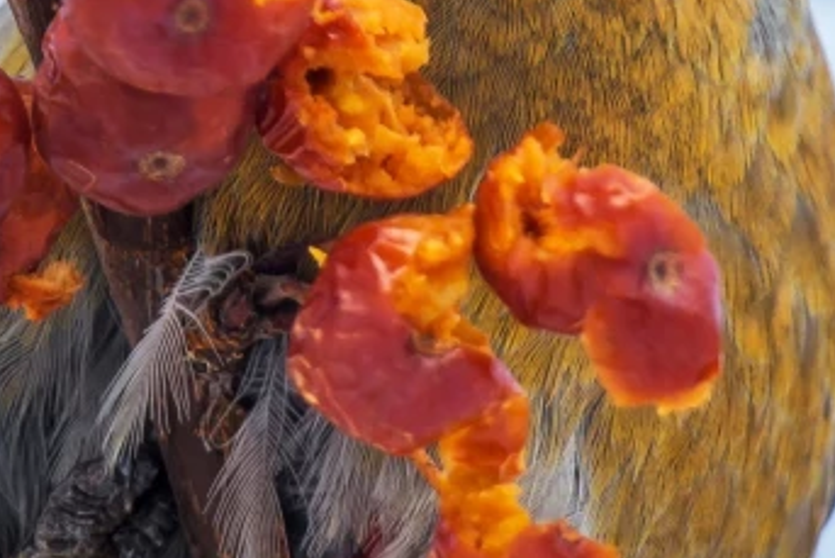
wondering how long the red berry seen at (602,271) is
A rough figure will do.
2 cm end to end.
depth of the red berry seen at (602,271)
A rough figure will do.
About 24 cm from the camera.
